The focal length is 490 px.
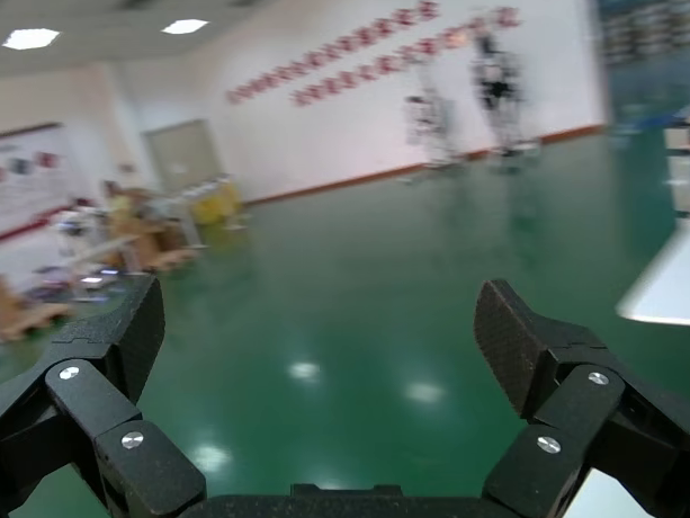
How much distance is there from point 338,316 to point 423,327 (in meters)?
0.632

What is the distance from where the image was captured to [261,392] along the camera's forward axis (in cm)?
268.7

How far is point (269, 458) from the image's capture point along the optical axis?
2.146 metres

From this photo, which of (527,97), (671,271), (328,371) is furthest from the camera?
(527,97)

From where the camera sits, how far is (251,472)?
2.088 m

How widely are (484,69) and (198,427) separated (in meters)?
5.575

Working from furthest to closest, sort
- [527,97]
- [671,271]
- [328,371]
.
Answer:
[527,97], [328,371], [671,271]

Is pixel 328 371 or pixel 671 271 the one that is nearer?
pixel 671 271

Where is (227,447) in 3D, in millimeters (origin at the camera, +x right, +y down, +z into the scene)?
(-564, 906, 2285)

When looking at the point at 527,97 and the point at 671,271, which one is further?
the point at 527,97

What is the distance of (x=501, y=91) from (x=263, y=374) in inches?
199.26

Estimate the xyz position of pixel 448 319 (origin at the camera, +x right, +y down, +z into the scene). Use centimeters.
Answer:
(60.7, 36.1, 299.8)

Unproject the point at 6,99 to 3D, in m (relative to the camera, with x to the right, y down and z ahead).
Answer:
(-4.572, -2.160, 6.151)

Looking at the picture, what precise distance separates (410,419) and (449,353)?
0.569 meters

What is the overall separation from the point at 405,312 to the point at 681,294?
185.0 centimetres

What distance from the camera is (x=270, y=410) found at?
2495mm

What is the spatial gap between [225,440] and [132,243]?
4688 mm

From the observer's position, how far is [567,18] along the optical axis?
5.842m

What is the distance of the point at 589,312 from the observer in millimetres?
2662

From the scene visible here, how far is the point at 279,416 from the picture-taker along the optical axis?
7.990ft

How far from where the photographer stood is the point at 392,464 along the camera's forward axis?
196.8 centimetres

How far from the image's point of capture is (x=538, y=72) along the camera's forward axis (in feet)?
20.130
